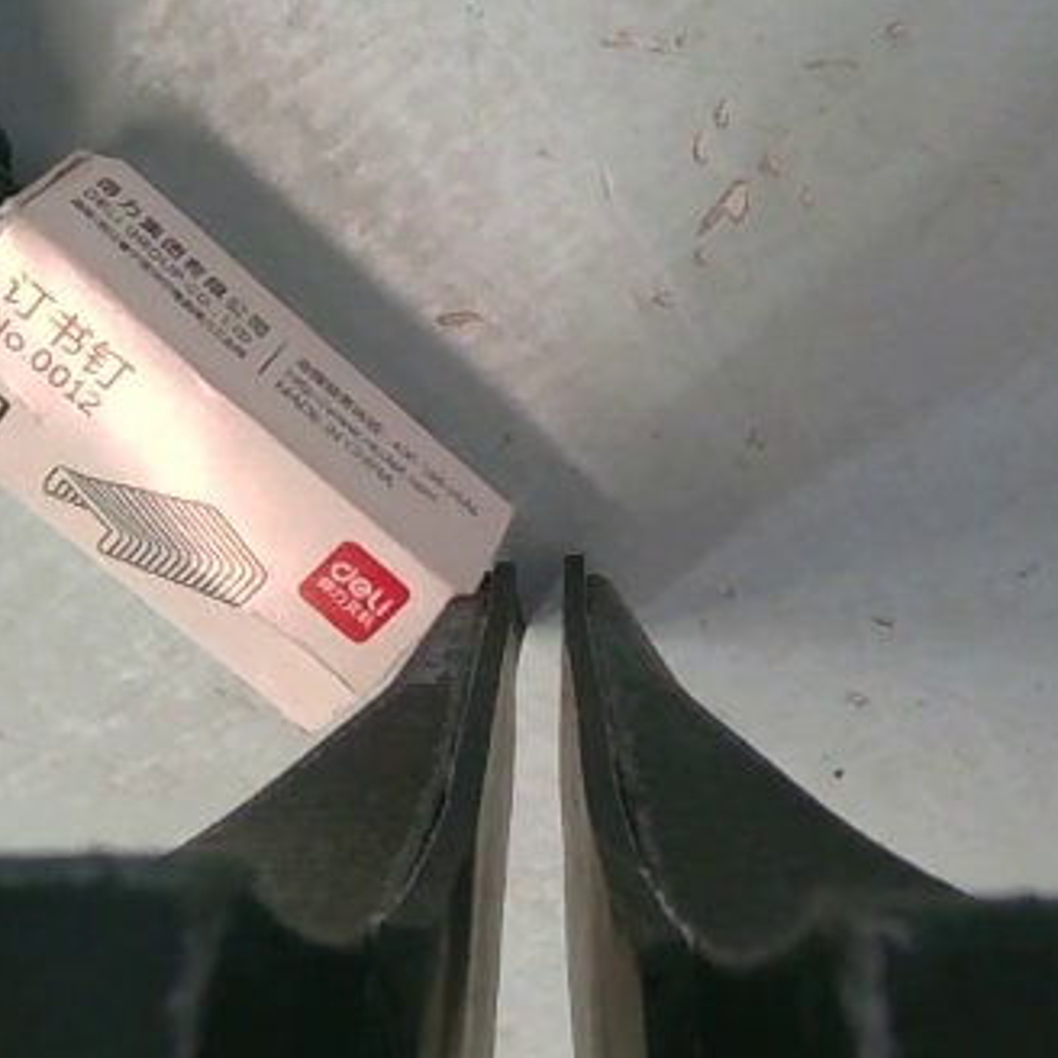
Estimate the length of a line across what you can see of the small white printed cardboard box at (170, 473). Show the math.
Real size ≈ 3.1 cm
Endpoints: (96, 557), (303, 326)
Size in the image = √((303 - 96)² + (557 - 326)²) = 310 px
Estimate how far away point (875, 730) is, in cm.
15.2
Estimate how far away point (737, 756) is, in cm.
9.3
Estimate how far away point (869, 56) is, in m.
0.118
